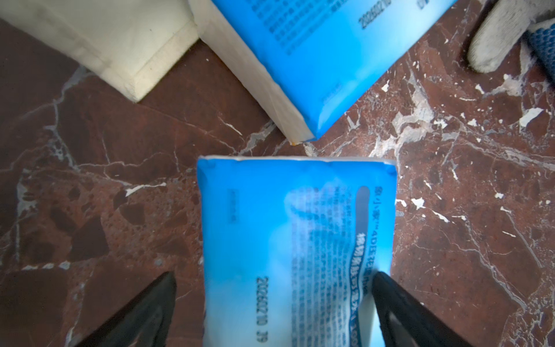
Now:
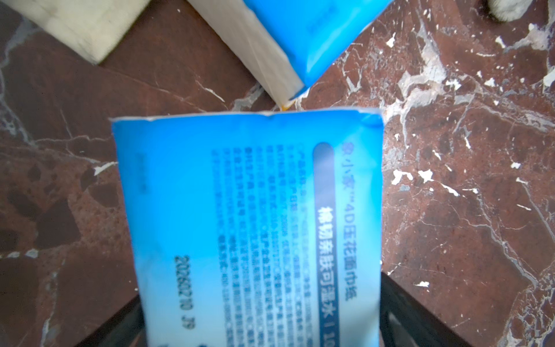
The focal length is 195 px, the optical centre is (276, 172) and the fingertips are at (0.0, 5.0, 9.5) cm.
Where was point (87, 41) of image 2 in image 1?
[131, 84]
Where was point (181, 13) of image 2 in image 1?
[209, 62]
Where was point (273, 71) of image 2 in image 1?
[288, 120]
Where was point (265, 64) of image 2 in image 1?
[282, 114]
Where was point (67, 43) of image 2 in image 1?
[115, 86]
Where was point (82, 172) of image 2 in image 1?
[115, 193]
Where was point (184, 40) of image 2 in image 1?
[210, 83]
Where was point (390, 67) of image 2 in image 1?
[384, 108]
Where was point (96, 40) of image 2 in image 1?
[138, 83]
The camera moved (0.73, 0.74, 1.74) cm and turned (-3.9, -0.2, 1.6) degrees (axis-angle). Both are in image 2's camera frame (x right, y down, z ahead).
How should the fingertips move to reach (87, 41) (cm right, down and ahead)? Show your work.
Same point in image 1: (131, 84)
Lens distortion: small
Corrected for the turn = (131, 84) rotated by (3.9, 0.2, -1.6) degrees = (125, 72)
Disparity in x = 125 − 87 = 38 px
Pixels from centre = 125 − 276 = -151 px
Depth = (focal length × move right − pixels from centre × move ahead) ÷ disparity = (195 × 0.73 − (-151) × 1.74) ÷ 38 = (142.35 − (-262.74)) ÷ 38 = 405.09 ÷ 38 = 10.7 cm
Right of the camera ≈ -10.4 cm
Down from the camera ≈ -6.8 cm
Offset = (right, down, depth) − fingertips = (-10.4, -6.8, 10.7) − (0.0, 5.0, 9.5) = (-10.4, -11.8, 1.2) cm
Between the fingers? no
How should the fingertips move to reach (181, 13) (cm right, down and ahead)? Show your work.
Same point in image 1: (209, 62)
Lens distortion: small
Corrected for the turn = (209, 62) rotated by (3.9, 0.2, -1.6) degrees = (204, 46)
Disparity in y = 46 − 13 = 33 px
Pixels from centre = 46 − 172 = -126 px
Depth = (focal length × move down − pixels from centre × move ahead) ÷ disparity = (195 × 0.74 − (-126) × 1.74) ÷ 33 = (144.3 − (-219.24)) ÷ 33 = 363.54 ÷ 33 = 11.0 cm
Right of the camera ≈ -5.4 cm
Down from the camera ≈ -8.4 cm
Offset = (right, down, depth) − fingertips = (-5.4, -8.4, 11.0) − (0.0, 5.0, 9.5) = (-5.4, -13.4, 1.5) cm
Between the fingers? no
